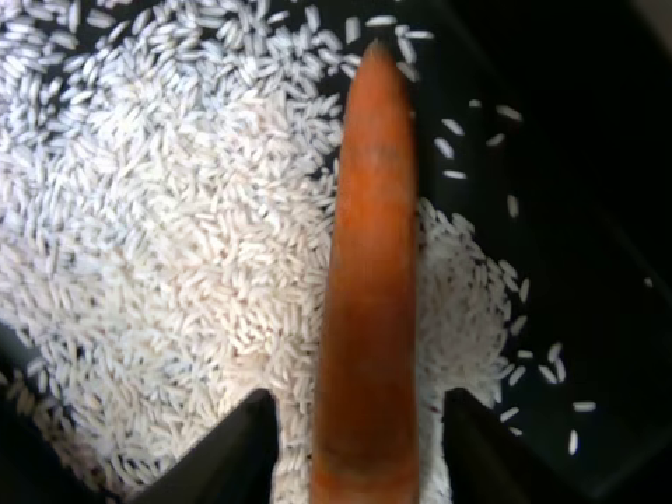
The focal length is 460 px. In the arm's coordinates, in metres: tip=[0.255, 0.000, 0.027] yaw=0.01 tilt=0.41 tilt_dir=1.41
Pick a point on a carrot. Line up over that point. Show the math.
Carrot: pixel (366, 457)
Going straight down, the gripper lands at: (346, 389)
Gap right in the image ≈ 0.005 m
Gap up in the image ≈ -0.016 m
Image right, in the arm's axes = (cos(yaw), sin(yaw)) = (cos(0.01), sin(0.01)) = (1.000, 0.010)
Image up, in the arm's axes = (-sin(yaw), cos(yaw)) = (-0.010, 1.000)
Move = gap right · image right + gap up · image up = 0.005 · (1.000, 0.010) + (-0.016) · (-0.010, 1.000) = (0.005, -0.016) m
Goal = tip + move = (0.255, 0.000) + (0.005, -0.016) = (0.260, -0.016) m
Distance to move = √(0.005² + (-0.016)²) = 0.017 m
Lined up before moving (within 0.02 m)? 0.017 < 0.02, so yes
